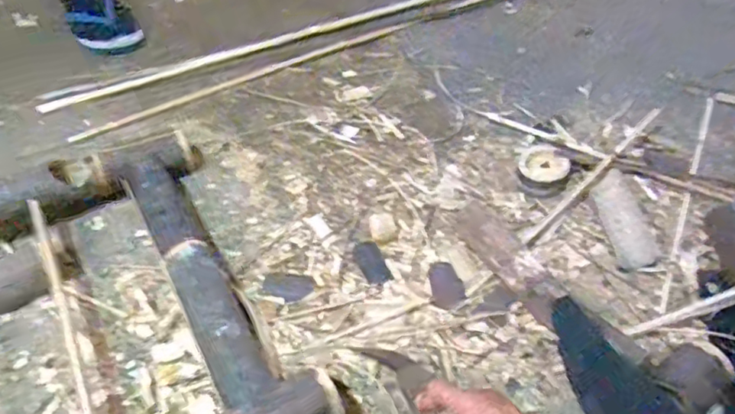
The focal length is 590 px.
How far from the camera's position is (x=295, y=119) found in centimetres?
98.6

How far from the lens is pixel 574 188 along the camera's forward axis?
0.85 metres

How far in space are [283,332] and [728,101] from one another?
0.77 metres

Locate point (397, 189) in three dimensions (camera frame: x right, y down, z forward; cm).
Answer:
(4.4, -2.6, 87.1)

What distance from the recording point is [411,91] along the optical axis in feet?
3.32

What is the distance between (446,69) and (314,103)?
234 mm

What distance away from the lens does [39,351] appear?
731 mm

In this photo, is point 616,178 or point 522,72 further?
point 522,72

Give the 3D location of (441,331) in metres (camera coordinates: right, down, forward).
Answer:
(0.091, 0.153, 0.730)

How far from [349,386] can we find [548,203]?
1.254 ft

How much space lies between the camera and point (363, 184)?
0.88 metres

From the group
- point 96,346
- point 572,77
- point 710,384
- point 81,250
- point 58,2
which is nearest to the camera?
point 710,384

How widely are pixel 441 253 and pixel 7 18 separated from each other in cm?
99.3

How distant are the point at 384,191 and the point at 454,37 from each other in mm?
386

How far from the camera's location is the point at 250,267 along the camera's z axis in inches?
31.32

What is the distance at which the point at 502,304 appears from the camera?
74.7 centimetres

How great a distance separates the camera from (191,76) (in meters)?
1.10

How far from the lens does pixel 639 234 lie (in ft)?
2.62

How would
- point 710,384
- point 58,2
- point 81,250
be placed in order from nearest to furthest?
point 710,384, point 81,250, point 58,2

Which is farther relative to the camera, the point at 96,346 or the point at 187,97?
the point at 187,97

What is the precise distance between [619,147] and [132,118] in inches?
31.21

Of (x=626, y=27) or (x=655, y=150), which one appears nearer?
(x=655, y=150)

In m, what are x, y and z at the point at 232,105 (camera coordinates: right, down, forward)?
(-0.233, -0.175, 1.026)
